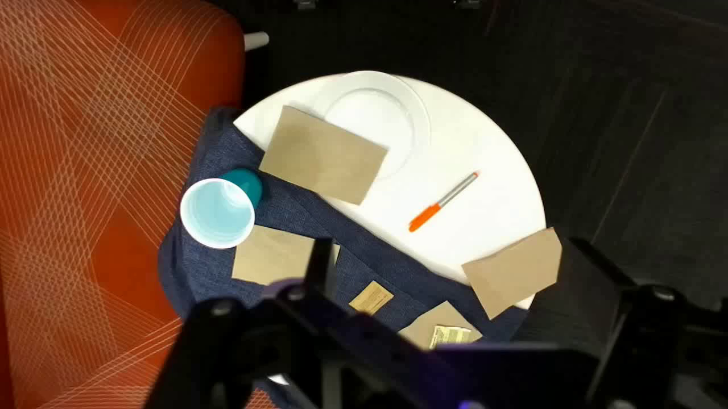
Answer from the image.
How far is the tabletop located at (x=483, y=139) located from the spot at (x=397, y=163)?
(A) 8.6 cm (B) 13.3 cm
B
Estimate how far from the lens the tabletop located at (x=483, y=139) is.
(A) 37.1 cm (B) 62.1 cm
B
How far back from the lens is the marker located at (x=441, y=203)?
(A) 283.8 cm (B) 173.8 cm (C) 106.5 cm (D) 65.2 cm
D
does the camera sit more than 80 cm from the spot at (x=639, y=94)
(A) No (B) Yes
B
